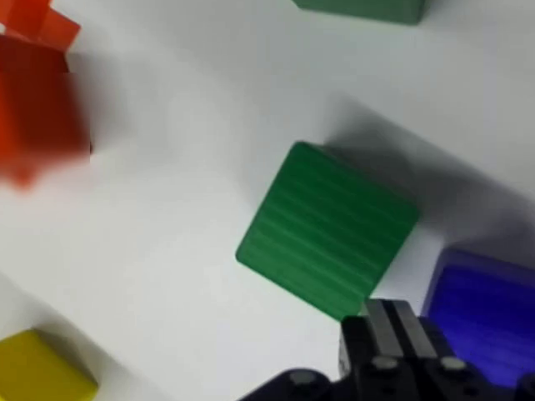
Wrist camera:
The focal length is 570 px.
[request] To get to the green cube at pixel <328, 230> in this view, which way must the blue cube at pixel <509, 318> slide, left or right? Answer in JSON.
[reply] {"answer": "left"}
[request] Estimate the width of the green cube at pixel <328, 230>: is it below 2.5 cm? Answer in JSON.
[reply] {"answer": false}
[request] Starting from the blue cube at pixel <509, 318>, which way in the image do you go to reach the green cube at pixel <328, 230>: up or down? Answer in JSON.
[reply] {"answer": "up"}
